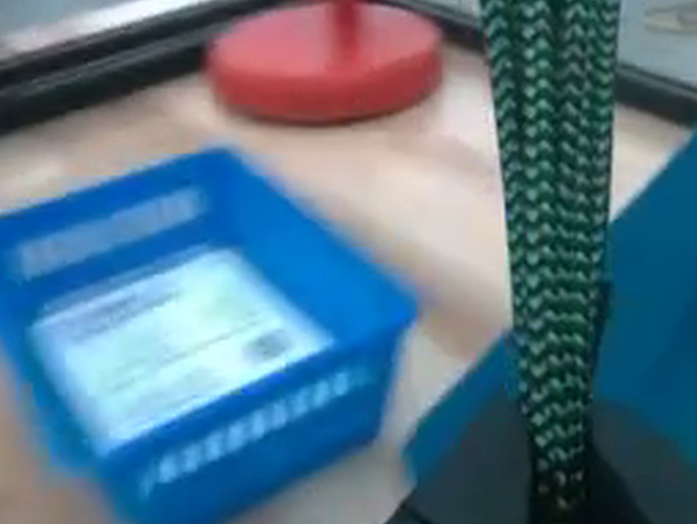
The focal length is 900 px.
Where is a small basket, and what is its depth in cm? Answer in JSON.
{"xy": [196, 325], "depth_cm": 34.2}
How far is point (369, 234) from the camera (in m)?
0.430
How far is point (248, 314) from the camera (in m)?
0.350
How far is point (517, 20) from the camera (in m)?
0.100
